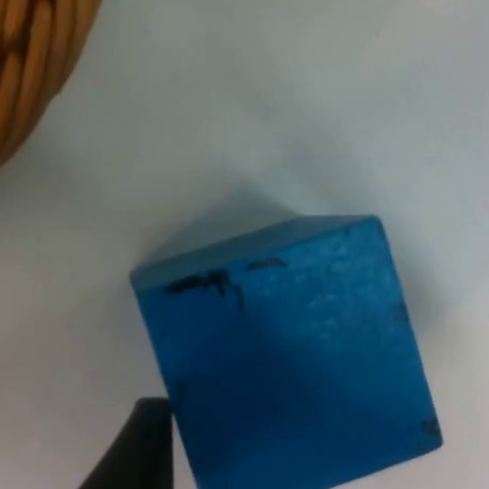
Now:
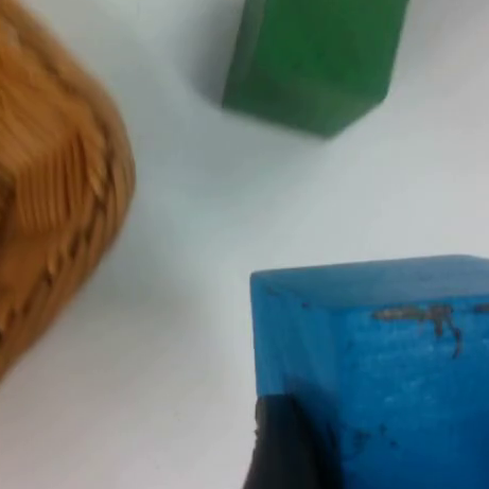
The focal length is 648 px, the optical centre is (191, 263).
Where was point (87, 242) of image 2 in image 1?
[20, 61]
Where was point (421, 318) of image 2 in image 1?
moved
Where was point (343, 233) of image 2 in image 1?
[461, 78]
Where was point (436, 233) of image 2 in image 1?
out of view
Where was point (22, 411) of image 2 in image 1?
out of view
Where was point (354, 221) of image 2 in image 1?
[480, 57]
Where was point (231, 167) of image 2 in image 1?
out of view
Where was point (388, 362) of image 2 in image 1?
moved
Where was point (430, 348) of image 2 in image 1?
moved
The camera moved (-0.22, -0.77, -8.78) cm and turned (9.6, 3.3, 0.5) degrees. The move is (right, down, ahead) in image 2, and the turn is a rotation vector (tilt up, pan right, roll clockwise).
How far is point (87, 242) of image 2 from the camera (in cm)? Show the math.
In image 1: (20, 61)
Lens distortion: small
With the camera's turn undone = (20, 61) rotated by (-9.6, -3.3, -0.5) degrees = (-15, 175)
Parallax in x = -15 - 87 = -102 px
Pixels from centre = -15 - 191 = -206 px
Depth = (focal length × move right - pixels from centre × move ahead) / parallax = (648 × (-0.22) - (-206) × (-8.78)) / (-102) = (-142.56 - 1808.68) / (-102) = -1951.24 / (-102) = 19.1 cm
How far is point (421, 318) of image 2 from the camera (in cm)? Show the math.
In image 1: it moved, so can't triangulate
Depth ≈ 9.6 cm
